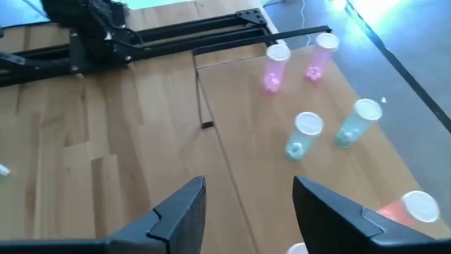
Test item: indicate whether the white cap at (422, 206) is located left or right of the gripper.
right

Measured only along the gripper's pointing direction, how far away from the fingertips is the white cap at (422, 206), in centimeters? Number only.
8.1

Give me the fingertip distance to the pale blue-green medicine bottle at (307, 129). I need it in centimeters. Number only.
14.8

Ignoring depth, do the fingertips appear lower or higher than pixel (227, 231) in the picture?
higher

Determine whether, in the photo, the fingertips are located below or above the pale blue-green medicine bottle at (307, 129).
below

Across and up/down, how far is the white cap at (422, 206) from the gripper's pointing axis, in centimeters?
14.7 to the right / 6.6 down

